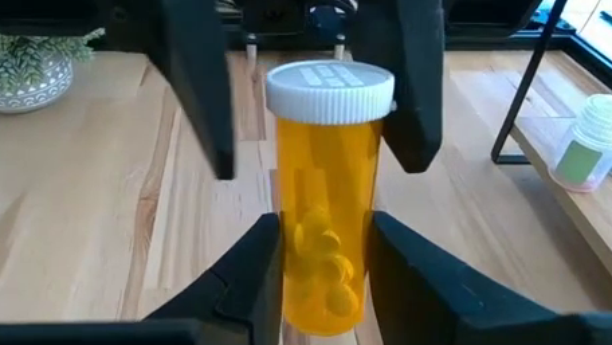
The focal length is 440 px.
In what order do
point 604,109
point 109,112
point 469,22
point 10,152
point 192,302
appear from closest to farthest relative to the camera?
point 192,302
point 469,22
point 604,109
point 10,152
point 109,112

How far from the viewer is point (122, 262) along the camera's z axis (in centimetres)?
29.2

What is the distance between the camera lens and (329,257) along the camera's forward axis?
97 mm

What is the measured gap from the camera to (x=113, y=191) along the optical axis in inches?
13.38

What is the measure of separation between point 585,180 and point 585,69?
1.089ft

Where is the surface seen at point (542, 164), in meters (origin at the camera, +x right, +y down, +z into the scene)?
(0.180, -0.006, 0.337)

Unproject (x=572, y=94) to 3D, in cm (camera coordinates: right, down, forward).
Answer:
(30.7, -9.0, 50.9)

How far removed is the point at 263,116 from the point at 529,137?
0.775 ft

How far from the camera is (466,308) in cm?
6.3

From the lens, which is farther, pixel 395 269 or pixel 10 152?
pixel 10 152

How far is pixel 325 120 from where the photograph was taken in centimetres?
8.4

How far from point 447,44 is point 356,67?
518 millimetres

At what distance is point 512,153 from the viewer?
40.7cm

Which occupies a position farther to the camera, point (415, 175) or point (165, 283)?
point (415, 175)

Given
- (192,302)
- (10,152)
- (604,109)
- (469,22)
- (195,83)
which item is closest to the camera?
(192,302)

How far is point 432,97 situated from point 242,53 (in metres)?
0.458

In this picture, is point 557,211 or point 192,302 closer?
point 192,302

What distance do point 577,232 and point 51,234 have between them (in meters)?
0.396

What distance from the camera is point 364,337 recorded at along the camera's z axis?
0.267 metres

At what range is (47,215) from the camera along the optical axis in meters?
0.315

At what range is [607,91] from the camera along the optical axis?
520 millimetres

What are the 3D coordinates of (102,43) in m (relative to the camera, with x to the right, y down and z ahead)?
(-0.249, -0.158, 0.512)

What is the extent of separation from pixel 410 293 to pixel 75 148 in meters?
0.376
